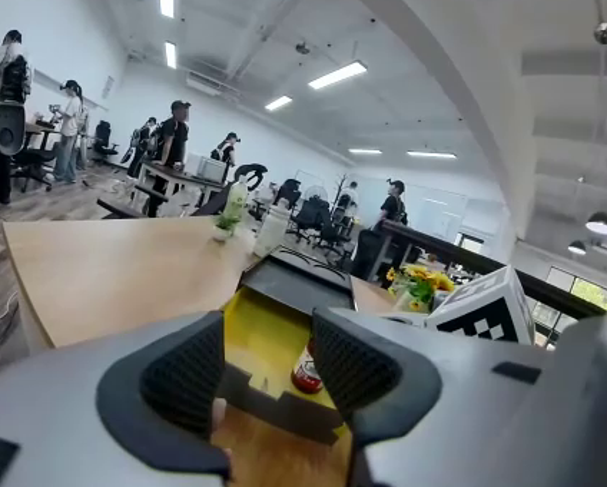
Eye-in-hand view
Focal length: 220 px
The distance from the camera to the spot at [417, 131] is 4679 mm.
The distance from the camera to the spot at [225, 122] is 4612 mm.
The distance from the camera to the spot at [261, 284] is 365 mm.
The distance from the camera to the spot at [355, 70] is 2295 mm.
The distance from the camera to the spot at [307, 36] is 2573 mm.
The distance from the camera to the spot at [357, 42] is 2452 mm.
